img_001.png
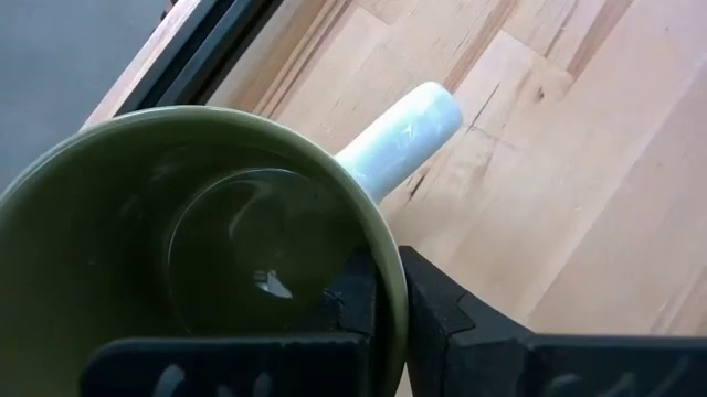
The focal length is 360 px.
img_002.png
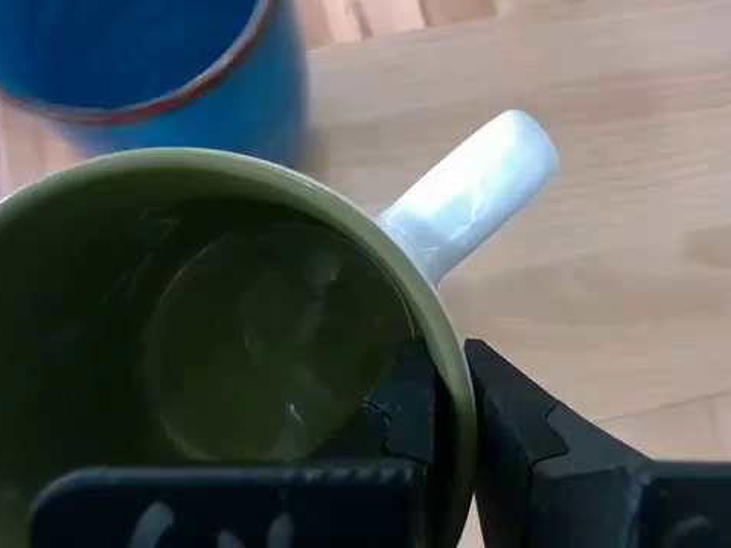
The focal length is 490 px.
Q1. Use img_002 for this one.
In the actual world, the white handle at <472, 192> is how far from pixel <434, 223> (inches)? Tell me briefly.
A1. The distance is about 0.4 inches.

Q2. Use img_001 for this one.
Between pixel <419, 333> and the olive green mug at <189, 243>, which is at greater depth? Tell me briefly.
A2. The olive green mug at <189, 243> sits farther back.

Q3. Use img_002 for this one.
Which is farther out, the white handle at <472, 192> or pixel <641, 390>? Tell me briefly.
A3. Pixel <641, 390>.

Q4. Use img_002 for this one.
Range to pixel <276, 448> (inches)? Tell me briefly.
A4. Around 5.2 inches.

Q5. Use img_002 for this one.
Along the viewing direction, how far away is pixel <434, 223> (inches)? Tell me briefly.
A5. Close to 4.2 inches.

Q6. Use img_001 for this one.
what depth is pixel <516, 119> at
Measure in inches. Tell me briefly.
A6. About 6.6 inches.

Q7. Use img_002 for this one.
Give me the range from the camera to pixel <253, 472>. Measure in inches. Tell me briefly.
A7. Approximately 1.4 inches.

